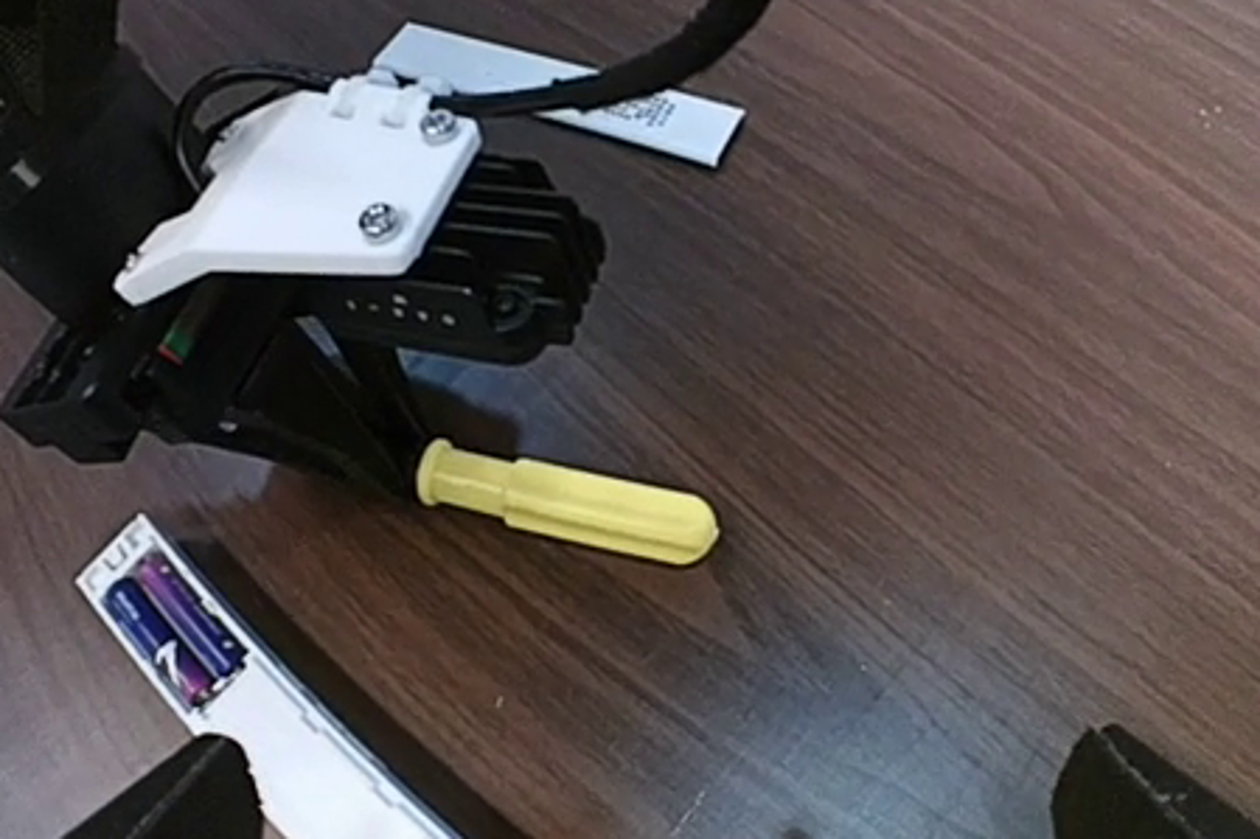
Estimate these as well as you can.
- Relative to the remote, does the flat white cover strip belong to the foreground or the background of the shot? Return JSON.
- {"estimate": "the background"}
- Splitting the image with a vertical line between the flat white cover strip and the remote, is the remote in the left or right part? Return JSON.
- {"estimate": "left"}
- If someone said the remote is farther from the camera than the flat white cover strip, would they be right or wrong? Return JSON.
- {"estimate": "wrong"}
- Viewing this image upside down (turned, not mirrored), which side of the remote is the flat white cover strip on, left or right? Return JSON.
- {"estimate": "left"}
